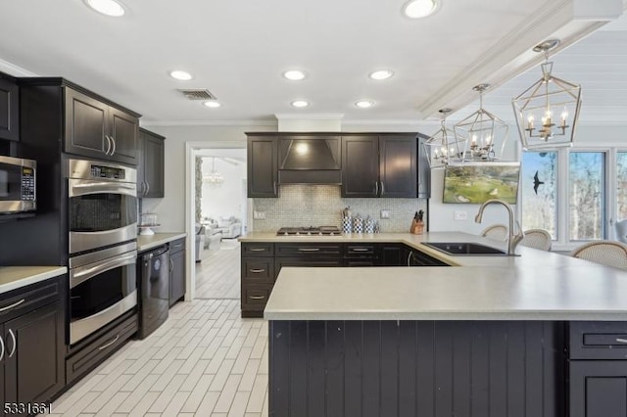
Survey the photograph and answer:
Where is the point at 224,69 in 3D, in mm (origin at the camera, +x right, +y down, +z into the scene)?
(-763, -1202, 2662)

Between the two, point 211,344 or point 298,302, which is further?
point 211,344

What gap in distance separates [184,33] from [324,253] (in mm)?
2564

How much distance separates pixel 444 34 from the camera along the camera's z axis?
2084mm

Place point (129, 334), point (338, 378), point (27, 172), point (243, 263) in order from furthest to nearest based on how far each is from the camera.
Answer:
point (243, 263) → point (129, 334) → point (27, 172) → point (338, 378)

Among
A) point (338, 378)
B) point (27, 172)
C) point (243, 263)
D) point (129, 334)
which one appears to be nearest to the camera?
point (338, 378)

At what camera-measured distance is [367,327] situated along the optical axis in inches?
52.9

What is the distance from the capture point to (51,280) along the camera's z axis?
2.05 meters

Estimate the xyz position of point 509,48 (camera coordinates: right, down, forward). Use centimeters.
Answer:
(135, -110, 213)

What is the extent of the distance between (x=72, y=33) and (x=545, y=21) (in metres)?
2.99

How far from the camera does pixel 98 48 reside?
2.29m

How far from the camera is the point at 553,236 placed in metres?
4.38

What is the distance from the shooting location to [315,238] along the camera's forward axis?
3711 millimetres

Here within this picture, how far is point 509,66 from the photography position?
2266mm

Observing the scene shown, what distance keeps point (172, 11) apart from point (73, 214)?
5.16 feet

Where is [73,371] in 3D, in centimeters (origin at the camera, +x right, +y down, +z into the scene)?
(-175, 119, 225)

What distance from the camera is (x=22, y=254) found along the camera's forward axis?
215 cm

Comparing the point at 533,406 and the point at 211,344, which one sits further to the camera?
the point at 211,344

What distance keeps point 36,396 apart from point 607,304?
313 centimetres

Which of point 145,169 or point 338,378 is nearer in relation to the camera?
point 338,378

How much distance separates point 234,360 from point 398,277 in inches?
70.6

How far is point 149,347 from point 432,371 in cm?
276

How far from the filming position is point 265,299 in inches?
148
